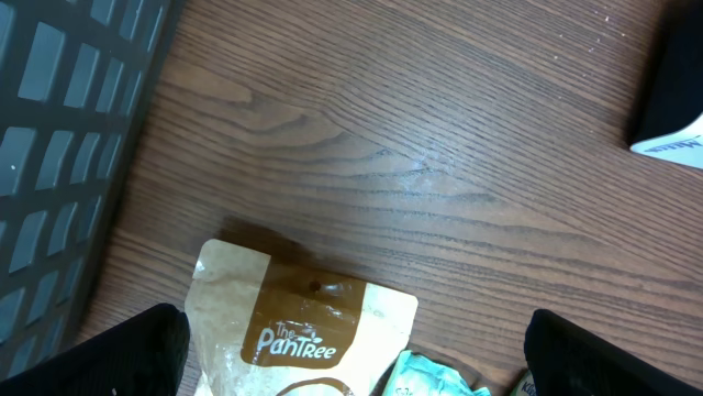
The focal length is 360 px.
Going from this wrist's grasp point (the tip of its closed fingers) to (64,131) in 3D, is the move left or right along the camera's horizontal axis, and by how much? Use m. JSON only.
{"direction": "left", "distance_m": 0.119}

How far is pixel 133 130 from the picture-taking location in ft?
0.691

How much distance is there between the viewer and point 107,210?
214mm

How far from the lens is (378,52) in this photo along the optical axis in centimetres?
24.5

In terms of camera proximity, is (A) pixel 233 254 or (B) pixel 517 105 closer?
(A) pixel 233 254

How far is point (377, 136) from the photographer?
0.251 meters

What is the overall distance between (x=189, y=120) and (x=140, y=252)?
99 mm

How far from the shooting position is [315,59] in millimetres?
243

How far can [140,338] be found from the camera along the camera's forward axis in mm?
79

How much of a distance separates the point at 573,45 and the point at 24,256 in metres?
0.342

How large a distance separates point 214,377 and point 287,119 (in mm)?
173

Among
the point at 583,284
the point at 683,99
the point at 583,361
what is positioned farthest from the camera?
the point at 583,284

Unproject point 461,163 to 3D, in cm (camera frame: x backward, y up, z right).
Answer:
(-25.6, 2.5, 7.8)

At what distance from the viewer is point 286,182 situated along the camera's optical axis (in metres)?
0.250

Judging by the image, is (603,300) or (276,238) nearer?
(276,238)

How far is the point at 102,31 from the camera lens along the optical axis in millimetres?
148

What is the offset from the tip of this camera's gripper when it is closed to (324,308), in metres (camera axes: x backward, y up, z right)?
(-0.138, -0.038, -0.017)

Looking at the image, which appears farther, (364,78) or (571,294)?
(571,294)

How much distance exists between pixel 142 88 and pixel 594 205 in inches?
12.35

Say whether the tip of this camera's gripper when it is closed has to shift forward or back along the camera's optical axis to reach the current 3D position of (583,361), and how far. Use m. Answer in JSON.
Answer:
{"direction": "back", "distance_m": 0.023}

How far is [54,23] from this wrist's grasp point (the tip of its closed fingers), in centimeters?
14.2

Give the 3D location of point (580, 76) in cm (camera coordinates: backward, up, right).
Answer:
(-25.5, 8.8, 16.4)

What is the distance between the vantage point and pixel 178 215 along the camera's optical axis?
24.7 centimetres

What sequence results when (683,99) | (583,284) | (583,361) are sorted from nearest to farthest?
(583,361) → (683,99) → (583,284)

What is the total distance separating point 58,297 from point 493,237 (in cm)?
27.3

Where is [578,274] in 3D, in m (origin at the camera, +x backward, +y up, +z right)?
(-0.271, -0.058, 0.172)

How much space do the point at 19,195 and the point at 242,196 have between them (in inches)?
4.93
